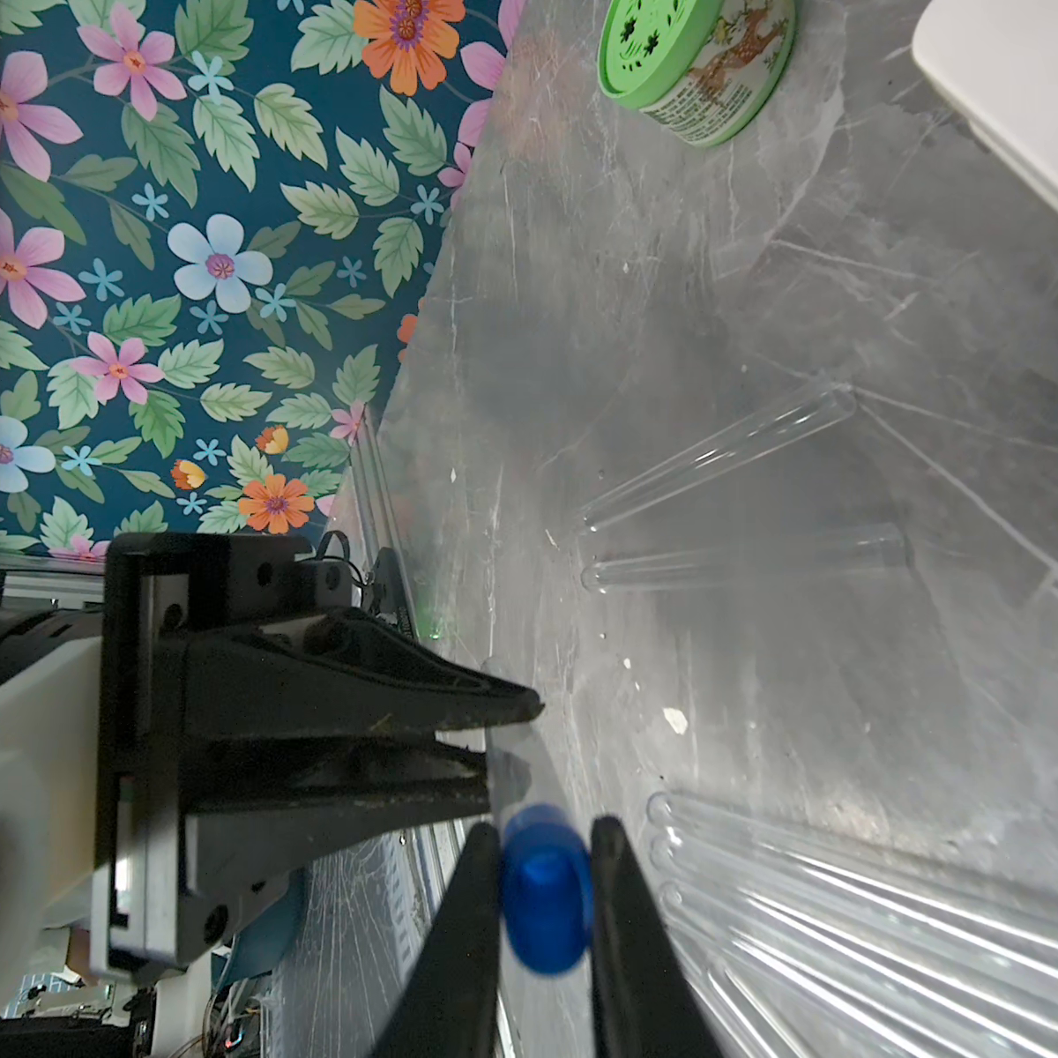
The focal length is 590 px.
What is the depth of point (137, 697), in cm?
14.5
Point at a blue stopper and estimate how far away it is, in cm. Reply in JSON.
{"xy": [545, 857], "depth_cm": 8.4}
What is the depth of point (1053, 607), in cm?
14.6
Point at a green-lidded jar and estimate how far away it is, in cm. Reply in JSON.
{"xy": [692, 60], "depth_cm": 22.4}
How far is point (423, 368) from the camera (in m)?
0.552
